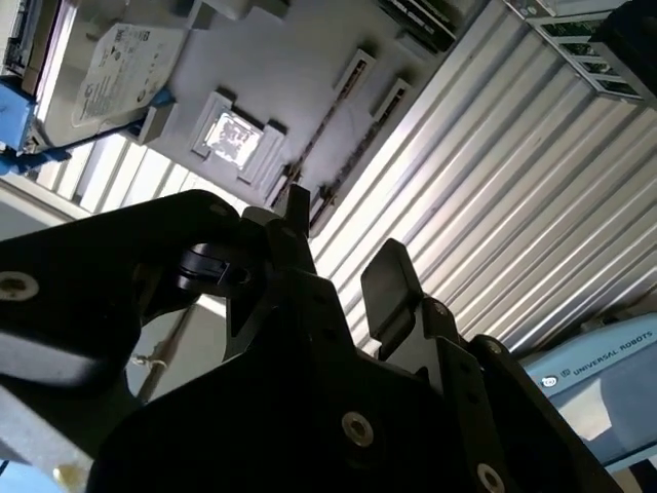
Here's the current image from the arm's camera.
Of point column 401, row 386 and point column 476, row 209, point column 476, row 209 is lower.
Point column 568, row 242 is 0.0 centimeters above the table.
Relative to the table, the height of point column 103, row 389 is 29.9 centimeters.
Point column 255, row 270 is 25.0 centimeters above the table.
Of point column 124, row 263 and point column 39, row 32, point column 124, row 263 is higher.
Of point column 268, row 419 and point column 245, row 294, point column 245, row 294 is lower.
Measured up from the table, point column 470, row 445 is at 29.9 centimeters.
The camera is 34.7 centimeters above the table.
